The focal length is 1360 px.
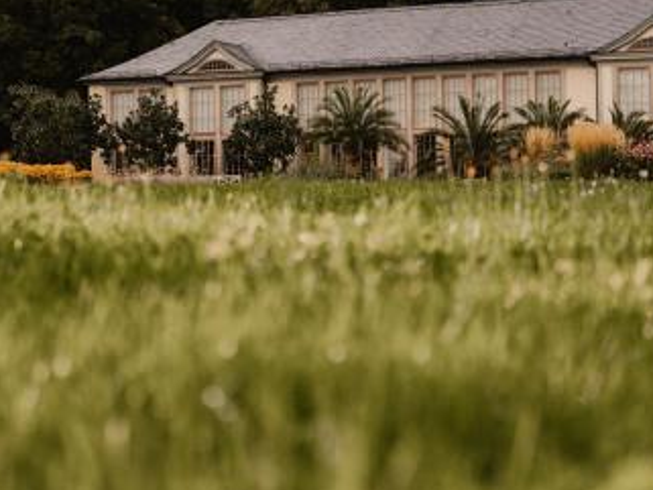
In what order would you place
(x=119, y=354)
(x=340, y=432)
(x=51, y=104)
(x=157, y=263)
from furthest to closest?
(x=51, y=104), (x=157, y=263), (x=119, y=354), (x=340, y=432)

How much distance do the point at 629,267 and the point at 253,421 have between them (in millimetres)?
1935

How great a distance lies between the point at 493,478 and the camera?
2069mm

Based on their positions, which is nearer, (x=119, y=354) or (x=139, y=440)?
(x=139, y=440)

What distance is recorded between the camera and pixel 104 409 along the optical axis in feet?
7.01

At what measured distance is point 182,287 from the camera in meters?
3.63

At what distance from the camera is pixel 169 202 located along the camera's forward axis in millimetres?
6496

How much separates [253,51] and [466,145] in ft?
79.6

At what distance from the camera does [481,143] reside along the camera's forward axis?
28994 mm

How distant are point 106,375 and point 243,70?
161 feet

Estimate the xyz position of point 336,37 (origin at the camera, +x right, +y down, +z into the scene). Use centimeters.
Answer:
(39, -789, 5147)

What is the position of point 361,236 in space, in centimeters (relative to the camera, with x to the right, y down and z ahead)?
(11, -3, 439)

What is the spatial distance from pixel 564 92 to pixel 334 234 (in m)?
43.9

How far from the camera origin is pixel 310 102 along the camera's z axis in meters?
51.1

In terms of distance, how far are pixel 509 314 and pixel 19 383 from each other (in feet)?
3.91

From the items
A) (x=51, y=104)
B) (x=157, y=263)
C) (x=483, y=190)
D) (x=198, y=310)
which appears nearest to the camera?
(x=198, y=310)

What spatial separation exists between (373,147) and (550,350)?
119ft

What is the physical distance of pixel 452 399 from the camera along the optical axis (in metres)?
2.25

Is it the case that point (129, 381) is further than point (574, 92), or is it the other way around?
point (574, 92)

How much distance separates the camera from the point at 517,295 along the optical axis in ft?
10.5

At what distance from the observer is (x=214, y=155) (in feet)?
172

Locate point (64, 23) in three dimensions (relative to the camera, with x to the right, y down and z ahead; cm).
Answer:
(-1114, -943, 5805)

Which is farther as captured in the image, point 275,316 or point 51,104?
point 51,104
